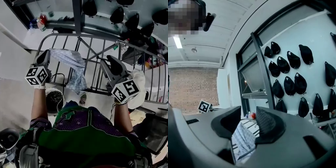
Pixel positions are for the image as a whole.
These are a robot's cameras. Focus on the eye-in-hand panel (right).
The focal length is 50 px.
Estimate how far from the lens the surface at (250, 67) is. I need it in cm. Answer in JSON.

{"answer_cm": 128.5}

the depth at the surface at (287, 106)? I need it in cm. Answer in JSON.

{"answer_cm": 62.9}

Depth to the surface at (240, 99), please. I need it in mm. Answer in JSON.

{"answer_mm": 1410}

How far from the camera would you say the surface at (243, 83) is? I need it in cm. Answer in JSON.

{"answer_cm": 152.8}

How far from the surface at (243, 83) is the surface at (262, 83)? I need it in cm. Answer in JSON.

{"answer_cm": 60.8}

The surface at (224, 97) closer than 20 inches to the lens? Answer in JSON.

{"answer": false}

